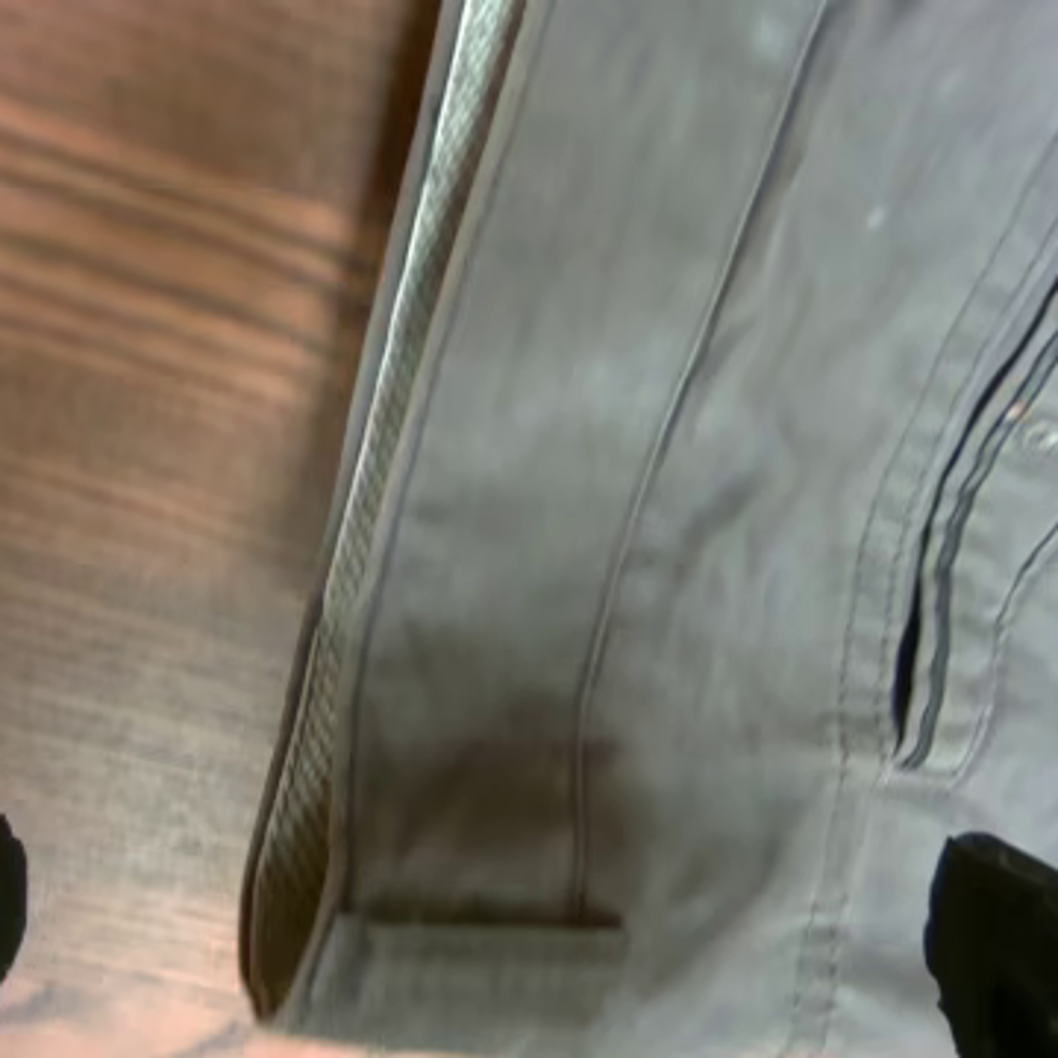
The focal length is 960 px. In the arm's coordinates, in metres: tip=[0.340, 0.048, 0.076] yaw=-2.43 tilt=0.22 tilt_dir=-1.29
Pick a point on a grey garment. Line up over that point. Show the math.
Grey garment: at (874, 542)
Going straight down, the gripper lands at: (435, 596)
Gap right in the picture ≈ 0.085 m
Gap up in the picture ≈ 0.008 m
Picture right, in the arm's axes = (cos(yaw), sin(yaw)) = (cos(-2.43), sin(-2.43)) = (-0.757, -0.653)
Picture up, in the arm's axes = (-sin(yaw), cos(yaw)) = (0.653, -0.757)
Move = gap right × picture right + gap up × picture up = 0.085 × (-0.757, -0.653) + 0.008 × (0.653, -0.757) = (-0.059, -0.062) m
New position = tip + move = (0.340, 0.048) + (-0.059, -0.062) = (0.281, -0.014) m
Distance to move = √((-0.059)² + (-0.062)²) = 0.086 m
Lined up before moving (within 0.02 m)? 0.086 ≥ 0.02, so no
